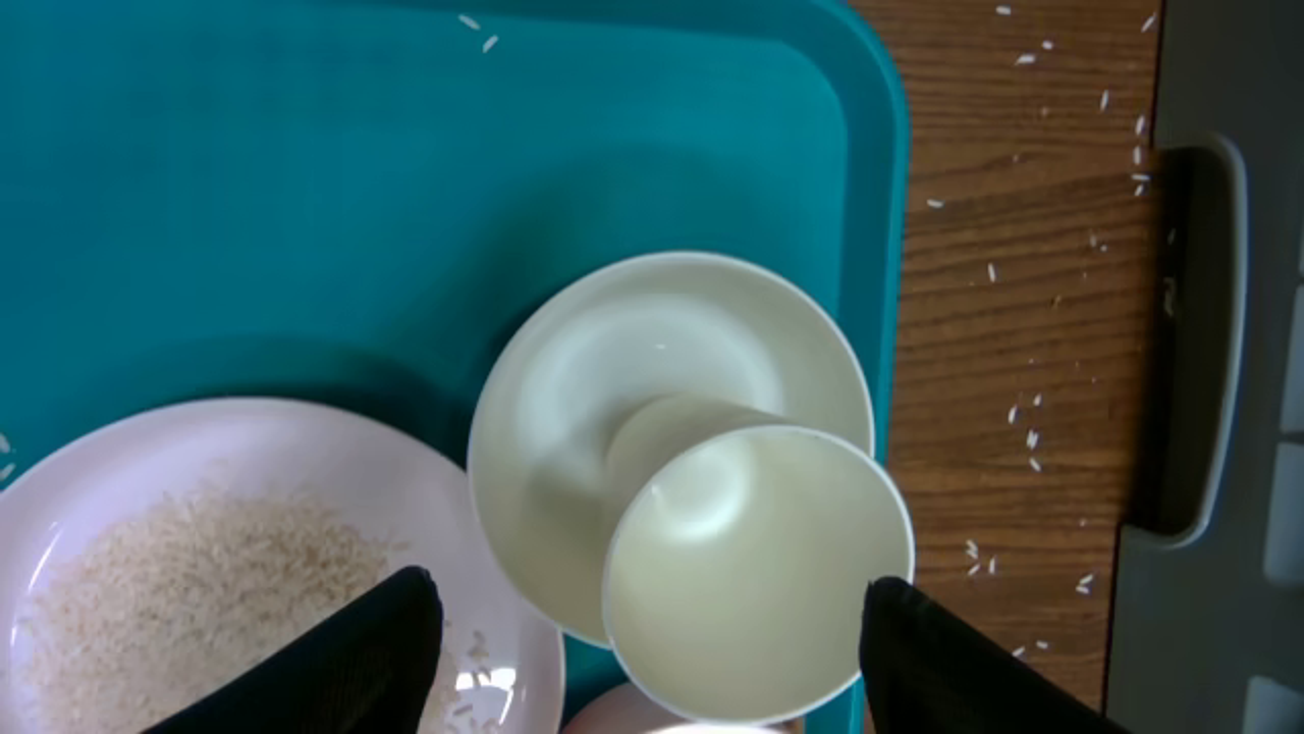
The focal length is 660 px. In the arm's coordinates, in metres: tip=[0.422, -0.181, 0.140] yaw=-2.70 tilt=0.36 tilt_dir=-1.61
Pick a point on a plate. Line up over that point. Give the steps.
Plate: pixel (251, 447)
Spot straight below the gripper: (585, 413)
Error right in the image ≈ -0.104 m
Error up in the image ≈ -0.008 m
Image right, in the arm's axes = (cos(yaw), sin(yaw)) = (cos(-2.70), sin(-2.70)) = (-0.904, -0.427)
Image up, in the arm's axes = (-sin(yaw), cos(yaw)) = (0.427, -0.904)
Move = error right · image right + error up · image up = -0.104 · (-0.904, -0.427) + (-0.008) · (0.427, -0.904) = (0.091, 0.052) m
Target = tip + move = (0.422, -0.181) + (0.091, 0.052) = (0.513, -0.129) m
Distance to move = √(0.091² + 0.052²) = 0.105 m
Lined up to begin with (within 0.02 m)? 0.105 ≥ 0.02, so no
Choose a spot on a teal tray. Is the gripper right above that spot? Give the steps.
Teal tray: pixel (310, 186)
Spot straight below the gripper: (585, 413)
Error right in the image ≈ -0.085 m
Error up in the image ≈ 0.073 m
Image right, in the arm's axes = (cos(yaw), sin(yaw)) = (cos(-2.70), sin(-2.70)) = (-0.904, -0.427)
Image up, in the arm's axes = (-sin(yaw), cos(yaw)) = (0.427, -0.904)
Move = error right · image right + error up · image up = -0.085 · (-0.904, -0.427) + 0.073 · (0.427, -0.904) = (0.108, -0.030) m
Target = tip + move = (0.422, -0.181) + (0.108, -0.030) = (0.530, -0.211) m
Distance to move = √(0.108² + (-0.030)²) = 0.112 m
Lined up (within 0.02 m)? 0.112 ≥ 0.02, so no
